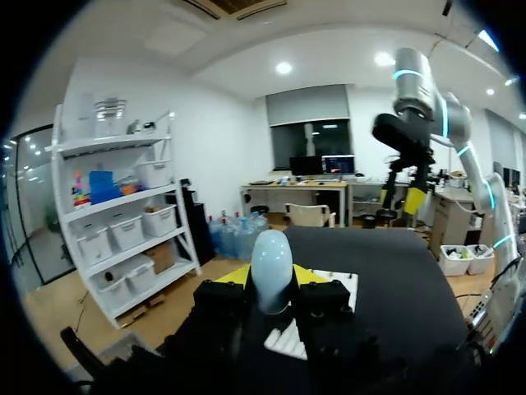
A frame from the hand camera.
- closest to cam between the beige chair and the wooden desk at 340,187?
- the beige chair
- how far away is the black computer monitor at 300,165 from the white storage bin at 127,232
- 2.616 m
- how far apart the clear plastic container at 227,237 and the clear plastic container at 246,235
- 0.248 m
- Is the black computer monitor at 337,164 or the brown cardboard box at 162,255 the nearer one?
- the brown cardboard box
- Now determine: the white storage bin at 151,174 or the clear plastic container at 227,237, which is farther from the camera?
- the clear plastic container
